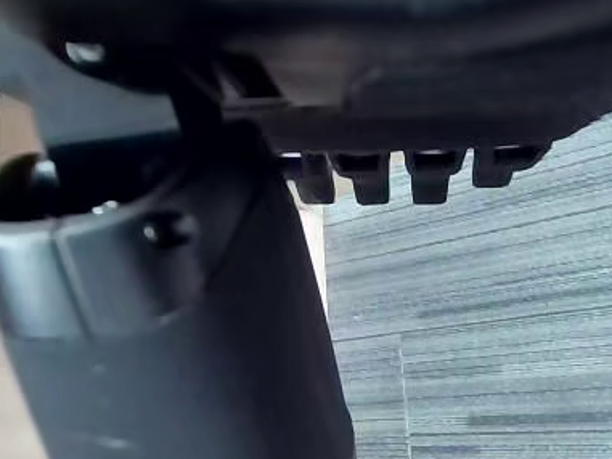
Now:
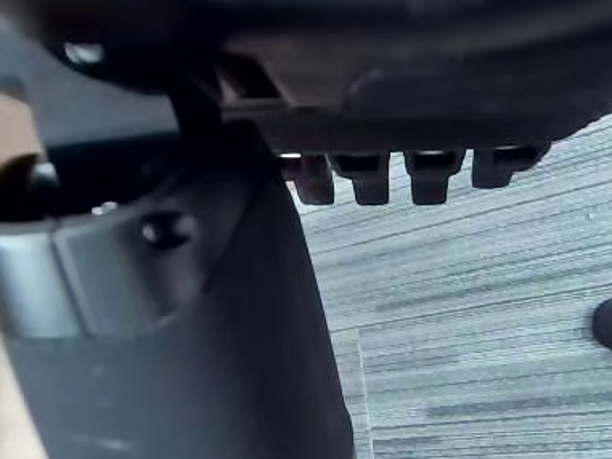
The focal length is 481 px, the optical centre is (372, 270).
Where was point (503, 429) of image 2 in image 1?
[545, 442]
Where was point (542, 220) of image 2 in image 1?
[592, 232]
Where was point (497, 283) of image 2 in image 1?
[543, 294]
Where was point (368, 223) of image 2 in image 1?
[414, 230]
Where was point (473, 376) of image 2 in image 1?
[515, 387]
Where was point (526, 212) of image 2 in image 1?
[575, 224]
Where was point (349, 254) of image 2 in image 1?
[393, 260]
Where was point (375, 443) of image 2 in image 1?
[413, 450]
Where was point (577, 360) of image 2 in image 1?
out of view
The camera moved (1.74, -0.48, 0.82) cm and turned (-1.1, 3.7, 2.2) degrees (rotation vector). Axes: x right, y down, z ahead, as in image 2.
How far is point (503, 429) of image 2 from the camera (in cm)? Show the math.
Match in image 1: (545, 442)
Lens distortion: small
Corrected for the turn = (545, 442) rotated by (1.1, -3.7, -2.2) degrees = (516, 422)
Parallax in x = 516 − 503 = 13 px
Pixels from centre = 516 − 372 = 144 px
Depth = (focal length × move right − pixels from centre × move ahead) ÷ parallax = (481 × 1.74 − 144 × 0.82) ÷ 13 = (836.94 − 118.08) ÷ 13 = 718.86 ÷ 13 = 55.3 cm
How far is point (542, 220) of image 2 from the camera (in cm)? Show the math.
Match in image 1: (592, 232)
Lens distortion: small
Corrected for the turn = (592, 232) rotated by (1.1, -3.7, -2.2) degrees = (554, 216)
Parallax in x = 554 − 542 = 12 px
Pixels from centre = 554 − 372 = 182 px
Depth = (focal length × move right − pixels from centre × move ahead) ÷ parallax = (481 × 1.74 − 182 × 0.82) ÷ 12 = (836.94 − 149.24) ÷ 12 = 687.7 ÷ 12 = 57.3 cm
